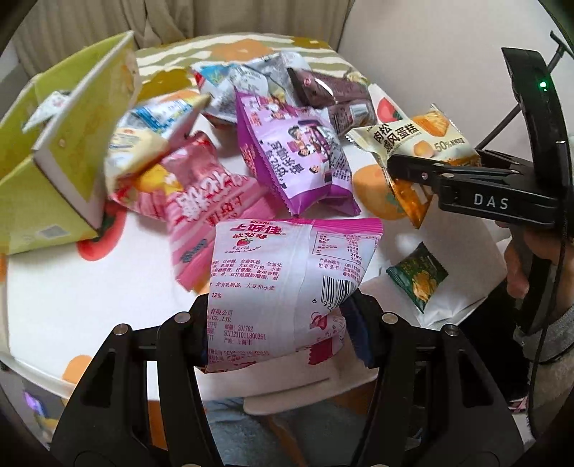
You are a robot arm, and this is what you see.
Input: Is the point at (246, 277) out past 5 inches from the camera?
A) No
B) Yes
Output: A) No
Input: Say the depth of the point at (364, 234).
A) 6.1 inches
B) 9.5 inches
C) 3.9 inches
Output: C) 3.9 inches
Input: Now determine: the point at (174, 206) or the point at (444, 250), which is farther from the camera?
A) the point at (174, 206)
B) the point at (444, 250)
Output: B) the point at (444, 250)
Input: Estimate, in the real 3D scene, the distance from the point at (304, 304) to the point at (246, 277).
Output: 0.9 inches
